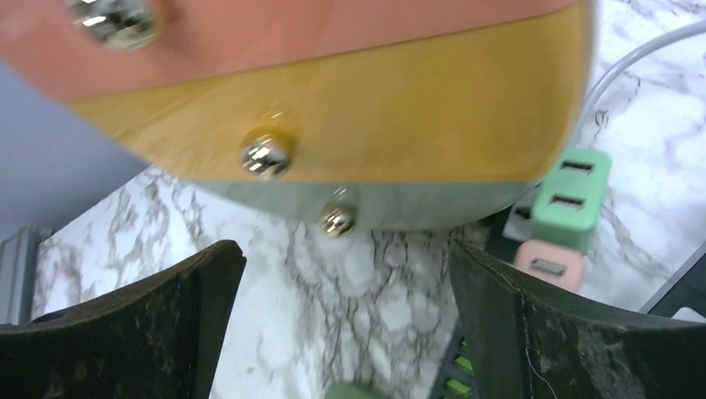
Compared with the spot at (472, 293), is the spot at (332, 358) closer to the camera?
=> No
How far does the spot at (551, 212) lie from the point of view of this shot in inches? Reply in plain English.
=> It's 6.1 in away.
Tell me the distance from the viewpoint to the spot at (350, 264). Use inches. Reply in plain English.
=> The camera is 10.6 in from the spot at (350, 264).
The spot at (551, 212) is how far from the spot at (570, 253) in inches? Reply in plain English.
=> Looks like 0.7 in.
How far back from the lens is the spot at (570, 253) in inches? Reply in plain English.
=> The depth is 6.0 in.
How far off is the spot at (619, 224) from whoever took this picture in inches? Reply in plain English.
=> Close to 8.4 in.
Compute the norm of the vector from the spot at (332, 358) to the spot at (673, 235). Use inches. Reply in plain English.
=> It comes to 8.6 in.
